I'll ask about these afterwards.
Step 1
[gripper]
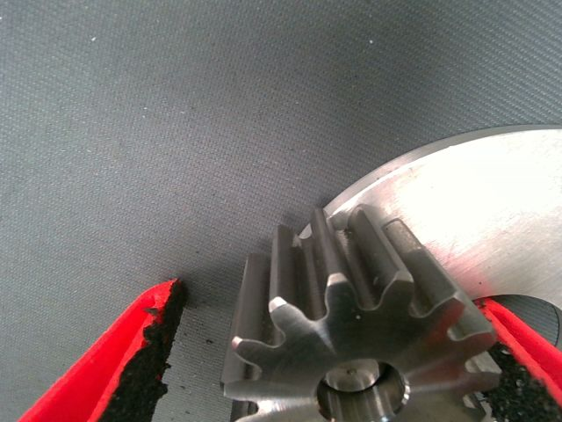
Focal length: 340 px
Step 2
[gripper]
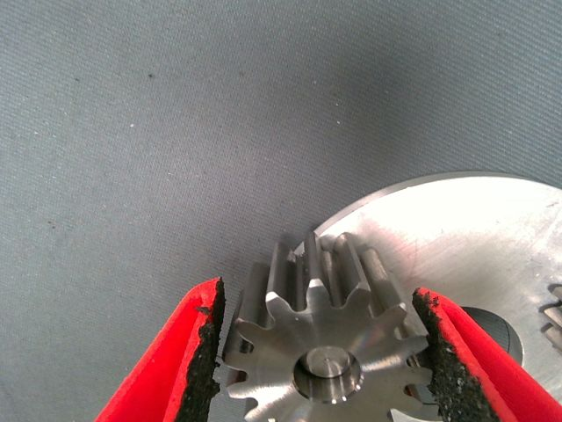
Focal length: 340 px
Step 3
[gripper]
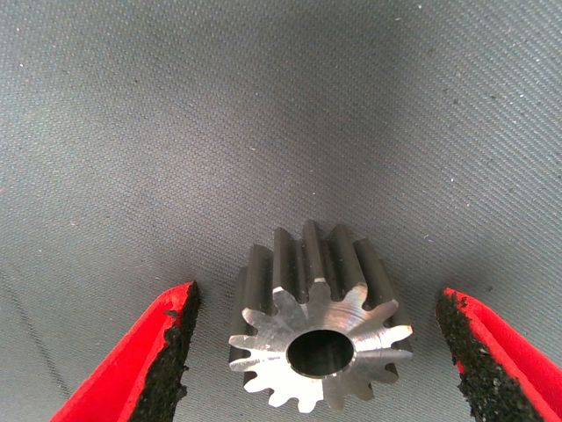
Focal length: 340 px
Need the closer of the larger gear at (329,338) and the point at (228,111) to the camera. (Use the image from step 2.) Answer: the larger gear at (329,338)
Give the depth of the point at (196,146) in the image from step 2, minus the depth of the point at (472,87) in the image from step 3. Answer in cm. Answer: 2.5cm
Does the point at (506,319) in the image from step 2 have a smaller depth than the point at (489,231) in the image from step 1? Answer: no
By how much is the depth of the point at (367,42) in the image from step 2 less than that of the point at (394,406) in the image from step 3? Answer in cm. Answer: 3.4cm
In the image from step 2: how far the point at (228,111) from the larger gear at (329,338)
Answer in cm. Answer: approximately 6.6cm
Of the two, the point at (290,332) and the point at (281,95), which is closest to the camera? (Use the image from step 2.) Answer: the point at (290,332)
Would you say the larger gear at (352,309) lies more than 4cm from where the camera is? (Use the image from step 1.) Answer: yes
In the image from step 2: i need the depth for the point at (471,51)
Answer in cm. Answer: approximately 9.3cm
